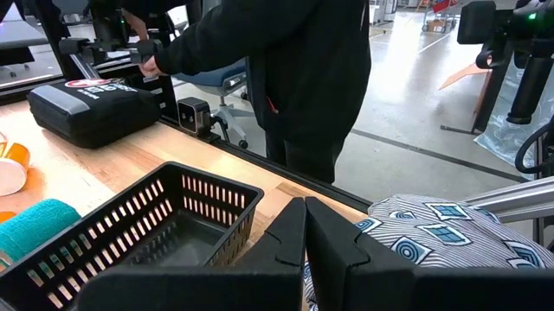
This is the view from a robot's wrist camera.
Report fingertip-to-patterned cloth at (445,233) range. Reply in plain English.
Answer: It's 11.9 cm.
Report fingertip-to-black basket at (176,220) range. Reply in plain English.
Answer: It's 20.8 cm.
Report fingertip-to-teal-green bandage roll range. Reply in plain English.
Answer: It's 23.9 cm.
